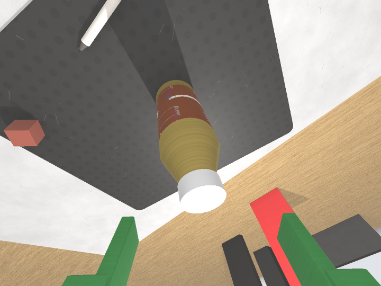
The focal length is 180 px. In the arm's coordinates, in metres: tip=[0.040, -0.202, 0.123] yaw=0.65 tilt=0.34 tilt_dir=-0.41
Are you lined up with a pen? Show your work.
Pen: at (98, 23)
Where the gripper would land: (195, 181)
Gap right in the image ≈ -0.066 m
Gap up in the image ≈ 0.103 m
Image right, in the arm's axes = (cos(yaw), sin(yaw)) = (cos(0.65), sin(0.65)) = (0.796, 0.605)
Image up, in the arm's axes = (-sin(yaw), cos(yaw)) = (-0.605, 0.796)
Move = gap right × image right + gap up × image up = -0.066 × (0.796, 0.605) + 0.103 × (-0.605, 0.796) = (-0.115, 0.042) m
New position = tip + move = (0.040, -0.202) + (-0.115, 0.042) = (-0.075, -0.160) m
Length of the move = √((-0.115)² + 0.042²) = 0.122 m
Lined up (within 0.02 m)? 0.122 ≥ 0.02, so no
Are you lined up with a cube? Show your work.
Cube: at (25, 132)
Where the gripper would land: (195, 181)
Gap right in the image ≈ -0.171 m
Gap up in the image ≈ 0.010 m
Image right, in the arm's axes = (cos(yaw), sin(yaw)) = (cos(0.65), sin(0.65)) = (0.796, 0.605)
Image up, in the arm's axes = (-sin(yaw), cos(yaw)) = (-0.605, 0.796)
Move = gap right × image right + gap up × image up = -0.171 × (0.796, 0.605) + 0.010 × (-0.605, 0.796) = (-0.142, -0.095) m
New position = tip + move = (0.040, -0.202) + (-0.142, -0.095) = (-0.102, -0.297) m
Length of the move = √((-0.142)² + (-0.095)²) = 0.171 m
Lined up (within 0.02 m)? 0.171 ≥ 0.02, so no
